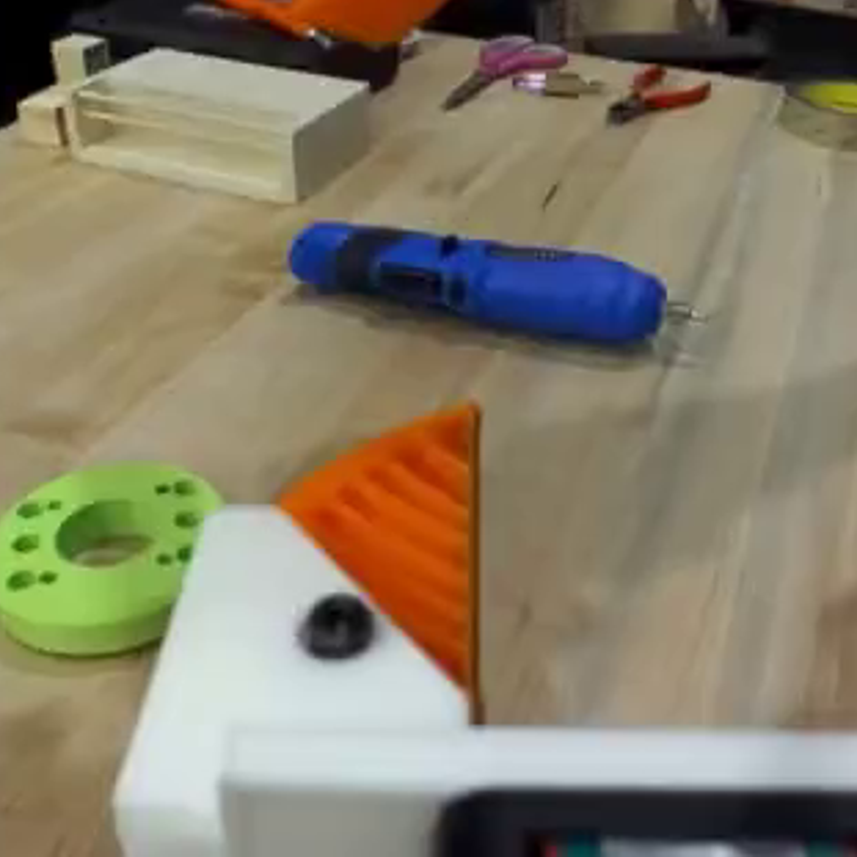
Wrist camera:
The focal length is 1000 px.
How long is the pale wooden block, as best you can tell?
0.208 m
Give me the range from the camera to the pale wooden block.
0.677 m
